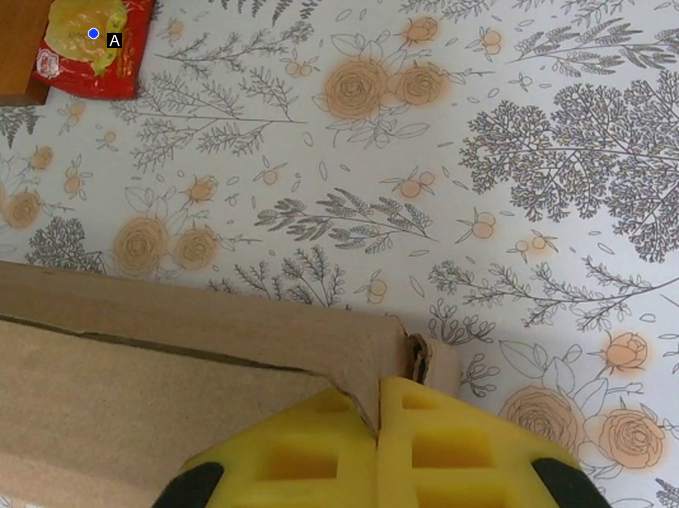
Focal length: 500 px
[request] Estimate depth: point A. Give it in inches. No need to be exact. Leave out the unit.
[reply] 14
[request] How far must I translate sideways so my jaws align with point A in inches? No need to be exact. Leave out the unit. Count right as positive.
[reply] -8
